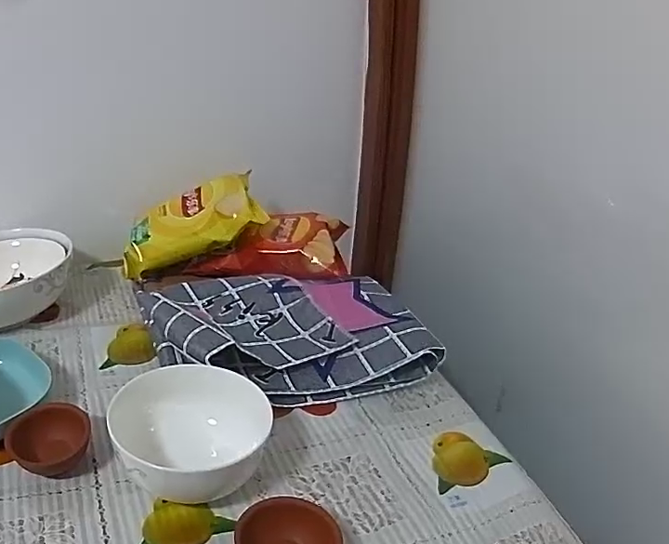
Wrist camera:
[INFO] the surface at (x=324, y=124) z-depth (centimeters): 82.8
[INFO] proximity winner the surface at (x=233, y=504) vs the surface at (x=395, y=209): surface at (x=233, y=504)
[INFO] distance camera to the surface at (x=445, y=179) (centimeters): 76.0
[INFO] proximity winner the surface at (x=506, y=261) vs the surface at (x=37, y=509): surface at (x=37, y=509)
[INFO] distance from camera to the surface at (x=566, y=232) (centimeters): 57.4
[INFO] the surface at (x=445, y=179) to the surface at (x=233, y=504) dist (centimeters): 52.3
